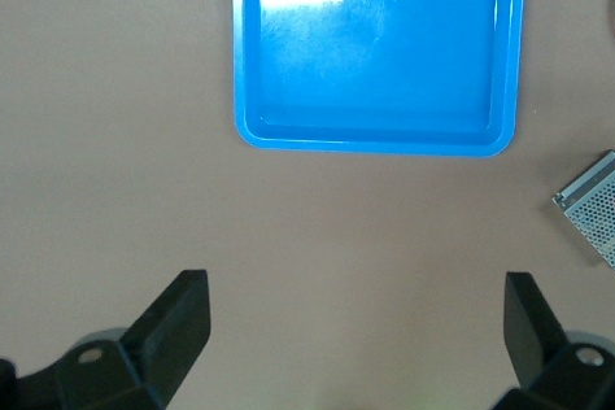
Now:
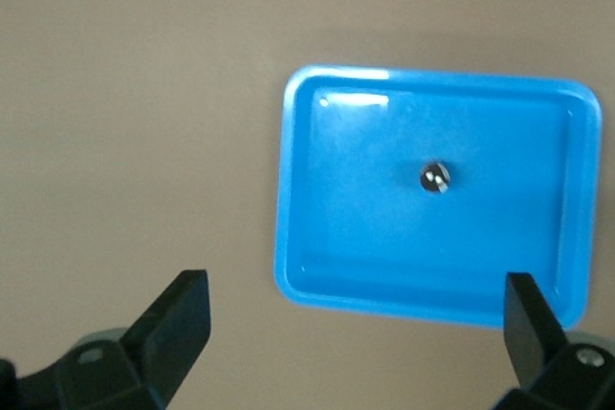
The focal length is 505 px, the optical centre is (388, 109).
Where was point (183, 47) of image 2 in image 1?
out of view
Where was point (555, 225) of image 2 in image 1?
[488, 64]
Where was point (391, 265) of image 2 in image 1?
[342, 110]
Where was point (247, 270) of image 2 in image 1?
[210, 124]
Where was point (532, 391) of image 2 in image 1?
on the gripper
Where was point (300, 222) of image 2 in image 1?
[256, 75]
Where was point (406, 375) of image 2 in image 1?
[361, 207]
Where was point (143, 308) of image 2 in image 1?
[115, 166]
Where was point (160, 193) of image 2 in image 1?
[120, 58]
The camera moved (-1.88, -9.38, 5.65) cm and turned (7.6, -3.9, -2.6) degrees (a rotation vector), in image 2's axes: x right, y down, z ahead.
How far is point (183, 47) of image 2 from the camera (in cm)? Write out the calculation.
In image 1: out of view, so can't triangulate
Estimated depth ≈ 58.8 cm
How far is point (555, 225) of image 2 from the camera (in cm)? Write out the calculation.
In image 1: (488, 64)
Lens distortion: small
Corrected for the turn = (488, 64) rotated by (-7.6, 3.9, 2.6) degrees = (524, 136)
Shift in y = 136 - 225 = -89 px
Pixels from centre = 136 - 109 = 27 px
Depth = (focal length × move down - pixels from centre × move ahead) / shift = (505 × (-9.38) - 27 × 5.65) / (-89) = (-4736.9 - 152.55) / (-89) = -4889.45 / (-89) = 54.9 cm
